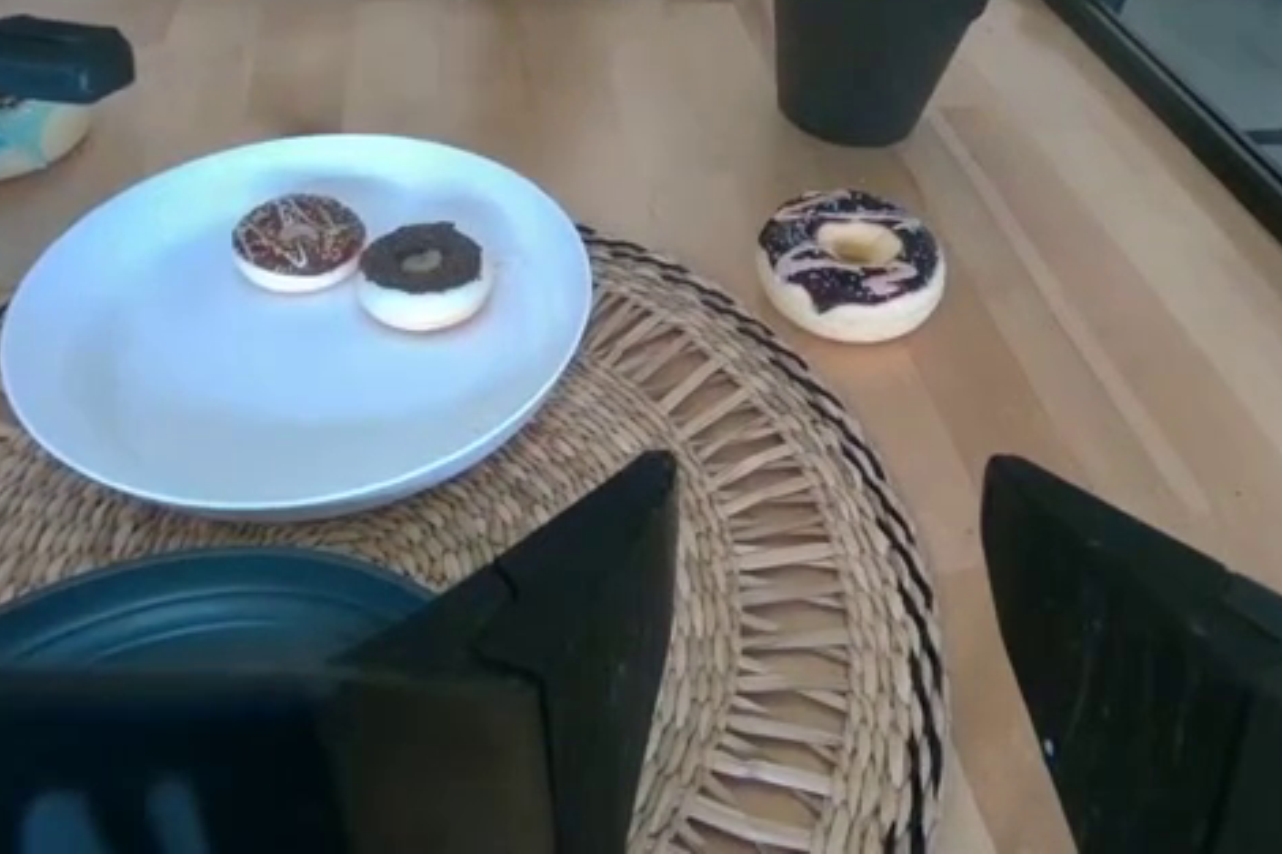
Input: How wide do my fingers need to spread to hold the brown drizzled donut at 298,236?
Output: The breadth of the brown drizzled donut at 298,236 is about 0.048m.
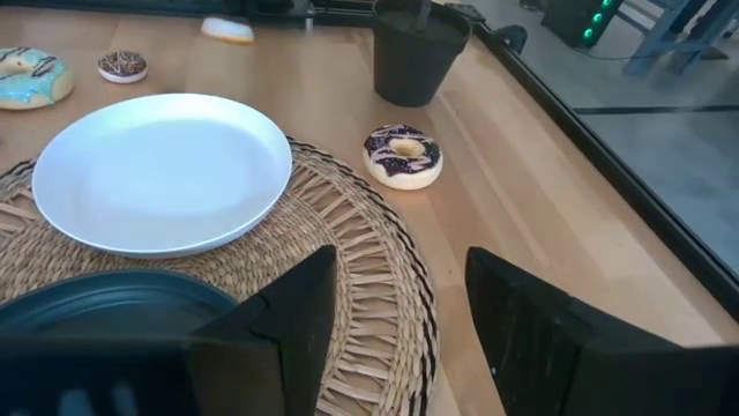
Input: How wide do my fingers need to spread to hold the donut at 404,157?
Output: The breadth of the donut at 404,157 is about 0.080m.
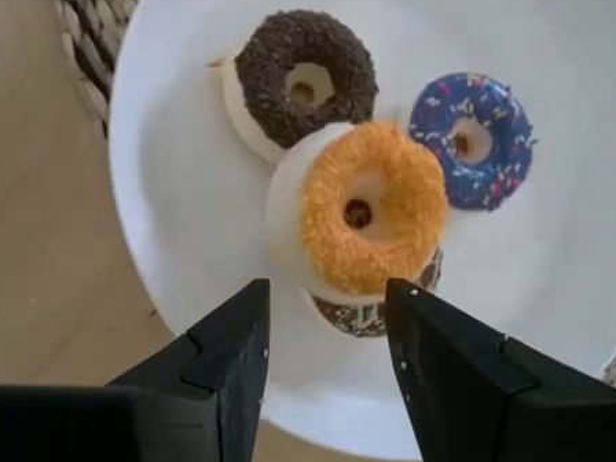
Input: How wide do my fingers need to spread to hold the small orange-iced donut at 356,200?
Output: The breadth of the small orange-iced donut at 356,200 is about 0.047m.
